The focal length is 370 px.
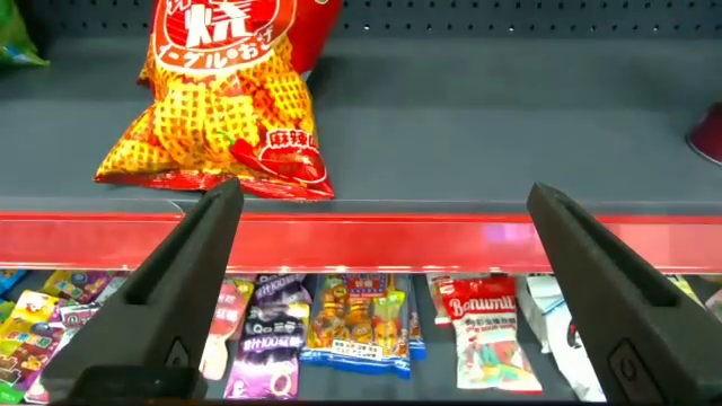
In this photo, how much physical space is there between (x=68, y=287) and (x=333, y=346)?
1.691 feet

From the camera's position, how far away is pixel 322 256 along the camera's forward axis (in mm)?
248

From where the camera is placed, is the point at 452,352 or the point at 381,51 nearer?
the point at 381,51

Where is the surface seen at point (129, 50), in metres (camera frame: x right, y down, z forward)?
(-0.283, -0.195, 0.447)

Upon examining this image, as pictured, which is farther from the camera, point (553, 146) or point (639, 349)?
point (553, 146)

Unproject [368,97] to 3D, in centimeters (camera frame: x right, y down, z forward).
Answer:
(0.8, -10.5, 34.7)

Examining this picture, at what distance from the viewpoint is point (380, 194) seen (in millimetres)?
247

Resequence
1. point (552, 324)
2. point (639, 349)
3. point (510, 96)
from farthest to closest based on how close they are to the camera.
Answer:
1. point (552, 324)
2. point (510, 96)
3. point (639, 349)

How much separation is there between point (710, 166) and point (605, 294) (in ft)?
0.902

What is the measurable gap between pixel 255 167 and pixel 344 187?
6.0 cm

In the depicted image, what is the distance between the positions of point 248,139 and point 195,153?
0.038 metres

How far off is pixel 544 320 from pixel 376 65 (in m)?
0.451

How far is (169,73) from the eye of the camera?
0.737 ft

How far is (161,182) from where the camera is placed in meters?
0.258

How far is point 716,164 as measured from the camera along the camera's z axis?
27.5 cm

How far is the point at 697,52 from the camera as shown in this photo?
42.5 centimetres

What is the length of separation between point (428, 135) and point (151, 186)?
8.43 inches

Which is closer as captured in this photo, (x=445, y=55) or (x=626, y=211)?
(x=626, y=211)

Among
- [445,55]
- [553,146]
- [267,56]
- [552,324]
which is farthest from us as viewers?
[552,324]

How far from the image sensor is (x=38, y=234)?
0.249 meters

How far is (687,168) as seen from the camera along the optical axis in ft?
0.889

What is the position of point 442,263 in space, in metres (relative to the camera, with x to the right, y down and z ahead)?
(0.056, 0.037, 0.248)

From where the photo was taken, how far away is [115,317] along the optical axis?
71mm
